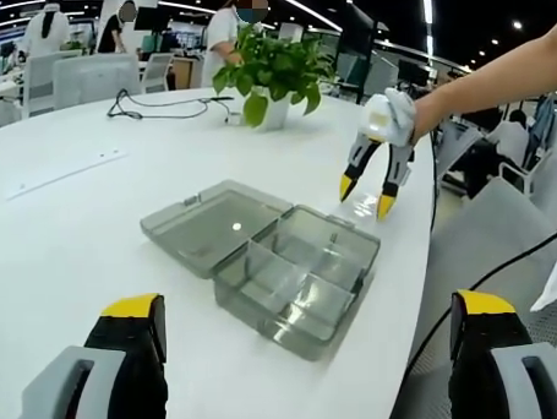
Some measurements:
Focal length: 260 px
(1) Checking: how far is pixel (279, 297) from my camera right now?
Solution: 0.253 meters
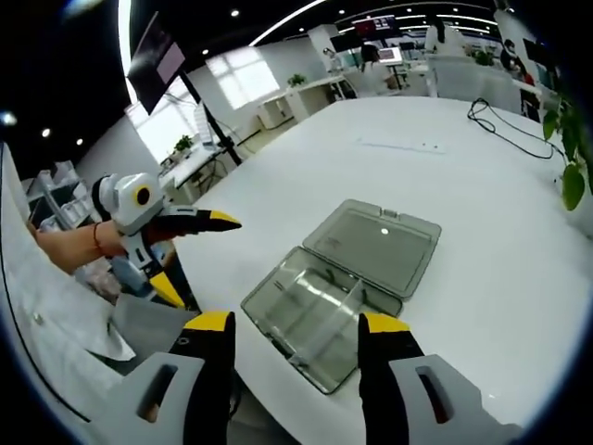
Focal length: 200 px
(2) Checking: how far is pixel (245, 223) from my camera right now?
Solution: 0.445 meters
